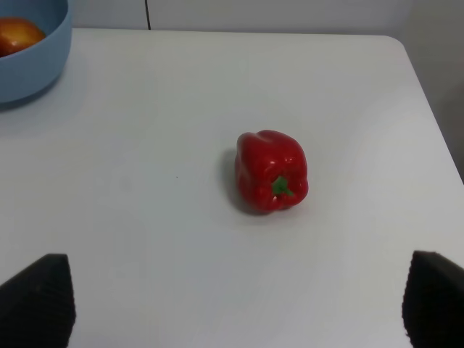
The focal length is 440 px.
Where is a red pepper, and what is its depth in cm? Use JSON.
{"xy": [271, 170], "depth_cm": 42.0}
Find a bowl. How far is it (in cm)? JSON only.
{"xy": [27, 70], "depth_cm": 48.5}
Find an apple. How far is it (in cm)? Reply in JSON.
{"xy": [19, 32], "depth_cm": 52.1}
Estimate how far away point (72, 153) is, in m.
0.500
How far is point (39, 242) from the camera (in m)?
0.427
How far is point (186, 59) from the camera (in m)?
0.612
